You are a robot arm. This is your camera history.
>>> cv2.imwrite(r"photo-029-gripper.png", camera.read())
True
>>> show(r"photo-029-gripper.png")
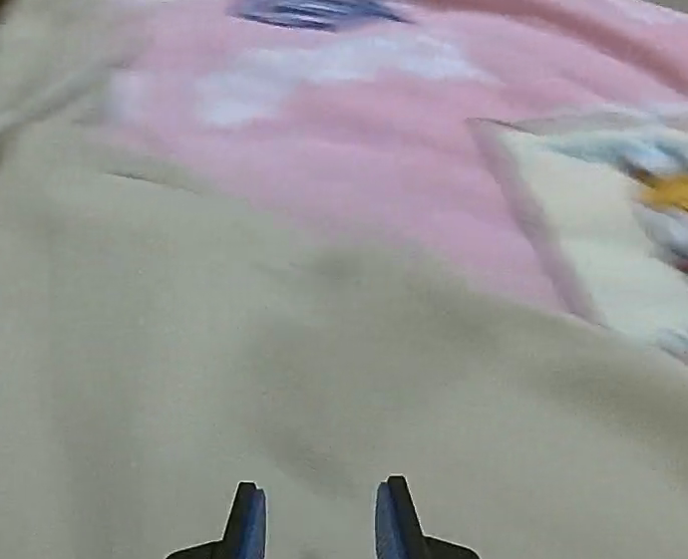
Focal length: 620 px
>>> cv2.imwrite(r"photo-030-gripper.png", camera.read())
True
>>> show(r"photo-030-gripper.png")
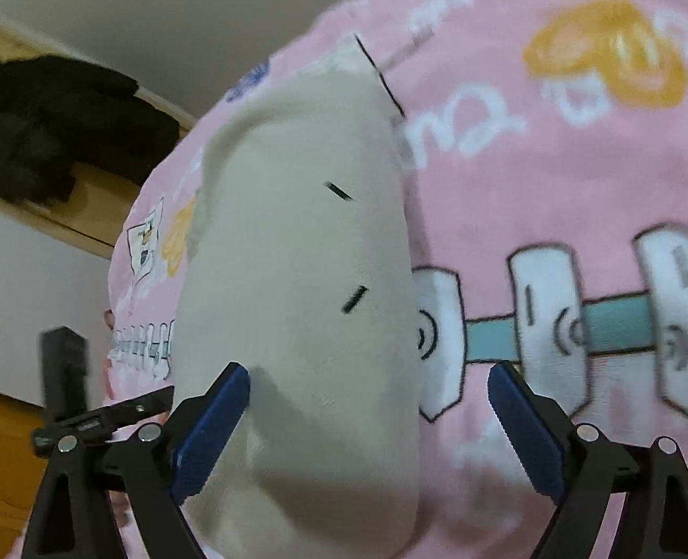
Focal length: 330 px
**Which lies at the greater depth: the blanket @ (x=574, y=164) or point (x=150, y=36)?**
point (x=150, y=36)

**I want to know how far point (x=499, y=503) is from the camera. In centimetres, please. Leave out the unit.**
11.1

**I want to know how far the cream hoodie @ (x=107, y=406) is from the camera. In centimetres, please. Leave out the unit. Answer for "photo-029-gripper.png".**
17.9

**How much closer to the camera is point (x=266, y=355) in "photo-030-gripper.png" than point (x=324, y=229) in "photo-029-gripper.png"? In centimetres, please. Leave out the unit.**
9.8

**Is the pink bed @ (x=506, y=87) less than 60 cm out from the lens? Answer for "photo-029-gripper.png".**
Yes

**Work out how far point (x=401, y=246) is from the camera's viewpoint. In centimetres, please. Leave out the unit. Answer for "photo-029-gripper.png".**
23.5

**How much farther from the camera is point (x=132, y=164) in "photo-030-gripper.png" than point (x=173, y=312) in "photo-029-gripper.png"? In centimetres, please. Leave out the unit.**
104.0

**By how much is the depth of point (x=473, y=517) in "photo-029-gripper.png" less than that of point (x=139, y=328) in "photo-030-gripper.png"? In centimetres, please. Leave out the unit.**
31.8

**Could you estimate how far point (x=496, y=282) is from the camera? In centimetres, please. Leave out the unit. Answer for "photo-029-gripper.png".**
23.0

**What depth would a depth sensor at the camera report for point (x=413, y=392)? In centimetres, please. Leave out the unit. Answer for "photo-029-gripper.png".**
19.1

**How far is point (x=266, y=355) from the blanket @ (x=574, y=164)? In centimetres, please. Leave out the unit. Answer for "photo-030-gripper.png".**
16.8

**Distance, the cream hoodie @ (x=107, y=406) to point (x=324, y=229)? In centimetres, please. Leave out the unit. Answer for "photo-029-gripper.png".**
10.3

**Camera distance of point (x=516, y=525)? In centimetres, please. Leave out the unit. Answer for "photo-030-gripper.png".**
10.1

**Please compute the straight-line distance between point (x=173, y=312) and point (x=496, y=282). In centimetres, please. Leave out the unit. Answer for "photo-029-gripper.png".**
12.0

